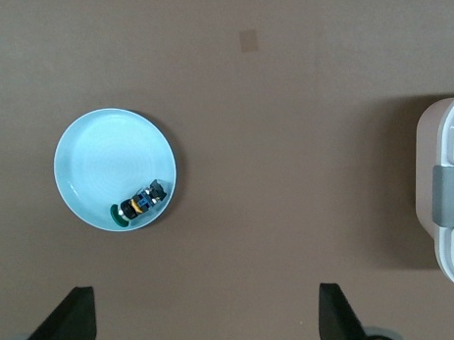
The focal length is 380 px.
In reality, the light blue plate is 7.2 inches wide.
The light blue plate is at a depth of 22.4 inches.
